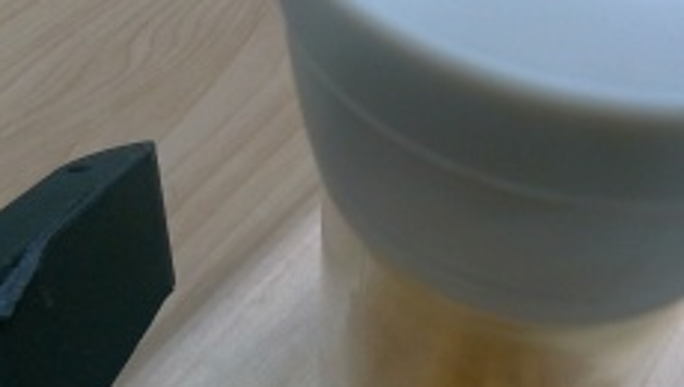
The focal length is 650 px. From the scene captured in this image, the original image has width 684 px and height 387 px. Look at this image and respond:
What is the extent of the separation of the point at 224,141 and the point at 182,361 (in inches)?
3.16

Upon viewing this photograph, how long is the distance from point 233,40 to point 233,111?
0.042 meters

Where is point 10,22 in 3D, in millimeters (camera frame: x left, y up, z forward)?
(139, 72, 283)

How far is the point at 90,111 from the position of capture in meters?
0.252

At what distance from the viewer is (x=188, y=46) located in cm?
26.9

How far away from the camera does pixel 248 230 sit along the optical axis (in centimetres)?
21.1

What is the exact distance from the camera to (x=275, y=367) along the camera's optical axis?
18.5cm

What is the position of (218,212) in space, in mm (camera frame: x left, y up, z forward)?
(39, -6, 215)

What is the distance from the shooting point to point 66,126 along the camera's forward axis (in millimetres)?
247

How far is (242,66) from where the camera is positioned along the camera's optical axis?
0.851ft

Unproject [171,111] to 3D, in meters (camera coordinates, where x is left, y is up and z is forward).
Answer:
(0.063, 0.031, 0.247)

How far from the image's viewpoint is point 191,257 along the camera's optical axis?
0.678 feet

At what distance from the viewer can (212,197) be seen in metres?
0.219

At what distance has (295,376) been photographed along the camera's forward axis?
7.20 inches

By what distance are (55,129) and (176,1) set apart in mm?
79
